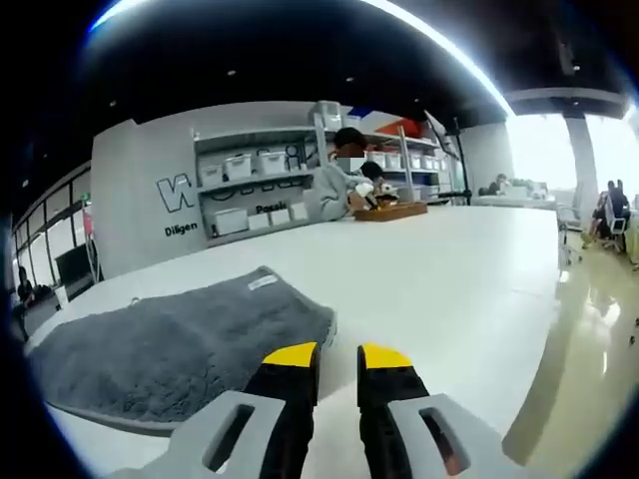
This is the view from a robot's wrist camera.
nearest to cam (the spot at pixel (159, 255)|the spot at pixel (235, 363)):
The spot at pixel (235, 363)
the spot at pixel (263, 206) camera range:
8.9 ft
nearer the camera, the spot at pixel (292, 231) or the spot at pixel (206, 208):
The spot at pixel (292, 231)
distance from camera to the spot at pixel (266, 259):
1.8 ft
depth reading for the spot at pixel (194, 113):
6.6 ft
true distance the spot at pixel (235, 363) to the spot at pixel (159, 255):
9.4 ft
